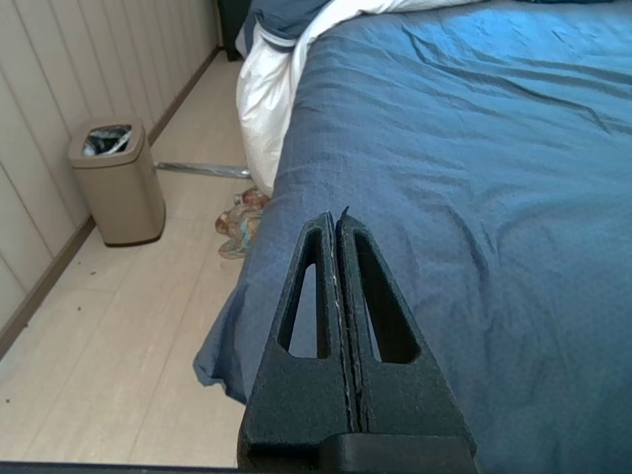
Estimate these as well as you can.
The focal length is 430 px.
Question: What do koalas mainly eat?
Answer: Eucalyptus leaves

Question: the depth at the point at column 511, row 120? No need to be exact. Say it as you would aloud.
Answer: Five hundred eight millimetres.

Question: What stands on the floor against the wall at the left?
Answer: It is a beige trash bin with a bag inside.

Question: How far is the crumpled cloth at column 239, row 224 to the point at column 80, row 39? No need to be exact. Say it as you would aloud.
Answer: Five hundred seventy-eight millimetres.

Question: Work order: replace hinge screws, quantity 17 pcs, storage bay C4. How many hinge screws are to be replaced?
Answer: The work order lists 17 pcs.

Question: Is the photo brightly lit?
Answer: No, the lighting is fairly soft and dim, with a bluish sheen on the upper right.

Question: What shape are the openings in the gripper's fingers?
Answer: They are roughly triangular, narrowing toward the tips.

